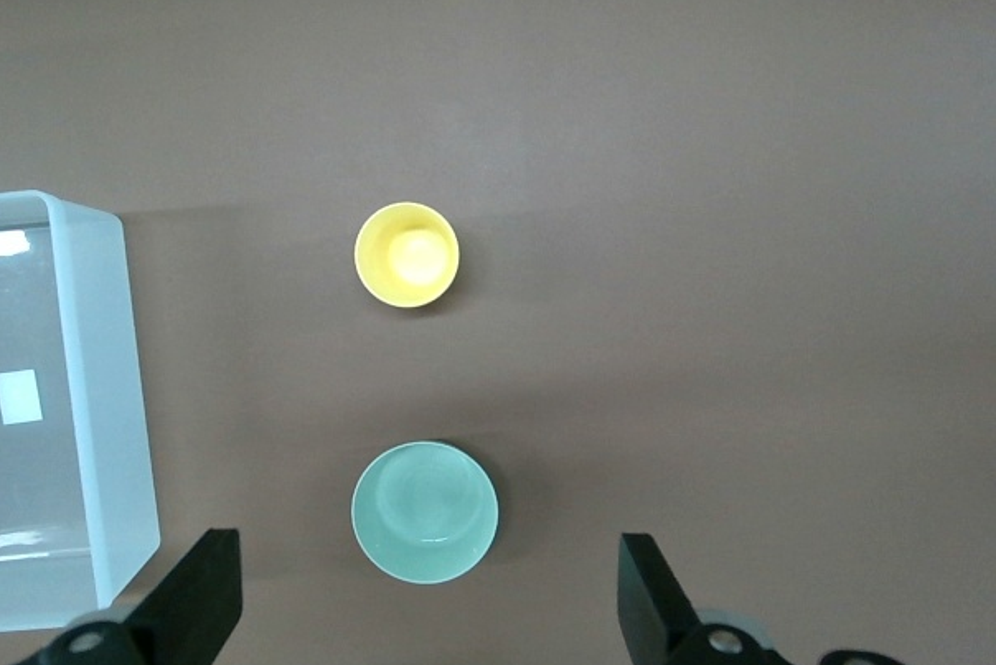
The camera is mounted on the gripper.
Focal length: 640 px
Q1. In gripper coordinates, how is the yellow cup @ (408, 253) offset from the fingertips (centimetres)? No need to be exact.
A1. Left 5 centimetres, up 7 centimetres, forward 39 centimetres

Q2. Should the TCP slide left or right to align with the pale teal-green bowl @ (426, 500)?
A2. Left

Q3. would 70 centimetres of forward travel leave the gripper short of the pale teal-green bowl @ (426, 500)
A3. No

